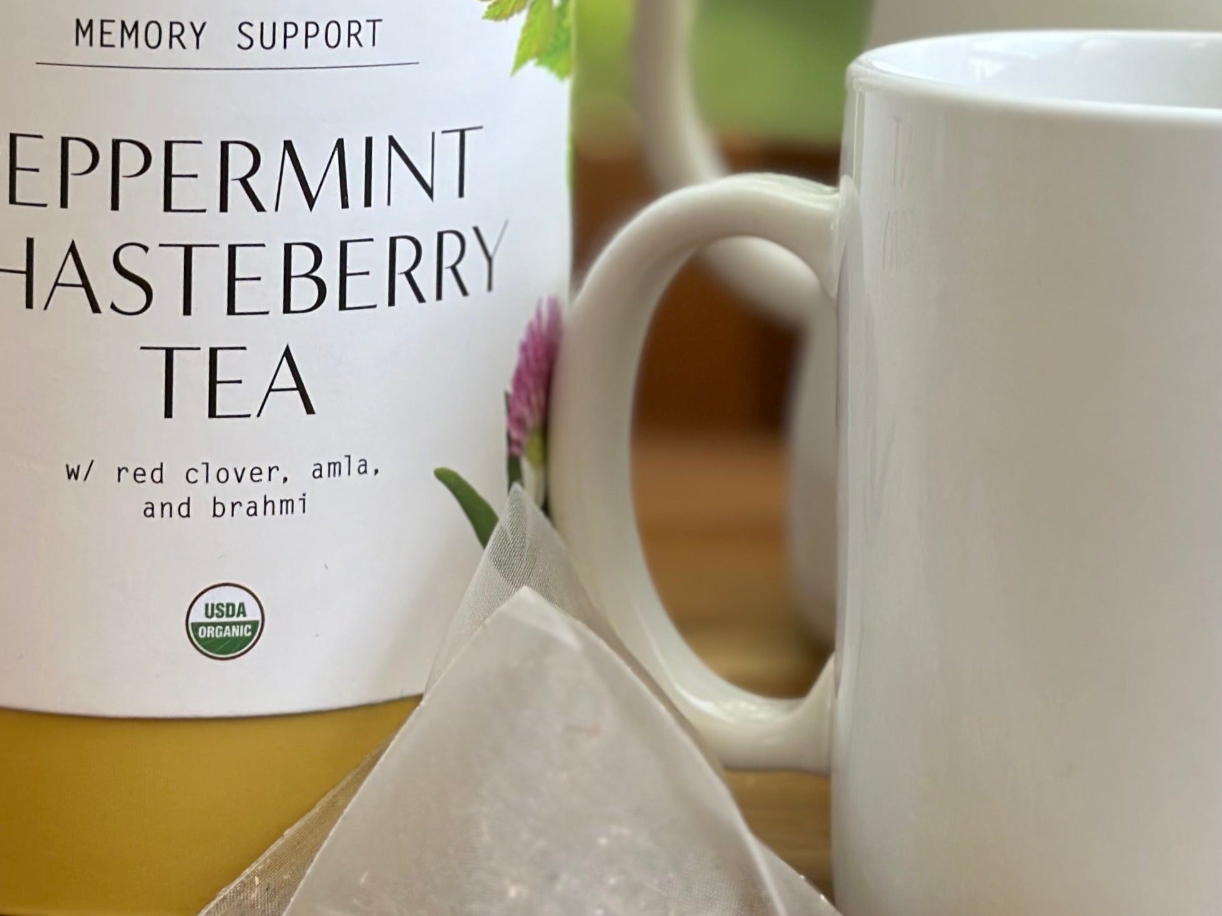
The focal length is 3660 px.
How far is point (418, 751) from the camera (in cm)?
36.2
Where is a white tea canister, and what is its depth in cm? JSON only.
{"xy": [172, 297], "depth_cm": 37.4}
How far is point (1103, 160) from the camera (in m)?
0.34
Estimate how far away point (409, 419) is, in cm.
38.5
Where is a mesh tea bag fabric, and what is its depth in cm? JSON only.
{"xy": [300, 847], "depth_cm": 37.4}
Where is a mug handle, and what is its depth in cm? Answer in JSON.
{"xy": [606, 452], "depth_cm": 40.7}
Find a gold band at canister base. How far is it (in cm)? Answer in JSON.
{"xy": [73, 797], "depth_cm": 38.4}
